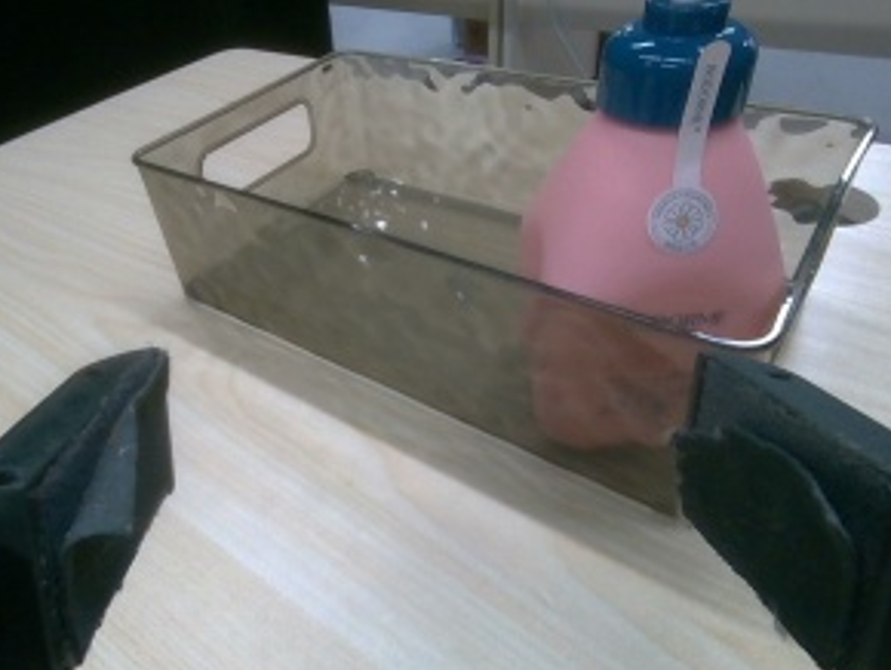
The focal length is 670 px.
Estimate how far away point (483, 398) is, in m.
0.24
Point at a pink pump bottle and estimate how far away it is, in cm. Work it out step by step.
Pixel: (649, 222)
Edges: (637, 310), (733, 22)
Size in the image = sqrt((733 - 637)^2 + (310 - 22)^2) = 304 px
Real size: about 7.6 cm
Distance from the camera = focal length * real size / size in the image = 670 * 7.6 / 304 = 16.8 cm
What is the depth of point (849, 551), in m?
0.07
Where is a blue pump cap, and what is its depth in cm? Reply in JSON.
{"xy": [652, 47], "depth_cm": 16.7}
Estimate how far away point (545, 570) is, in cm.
20.8
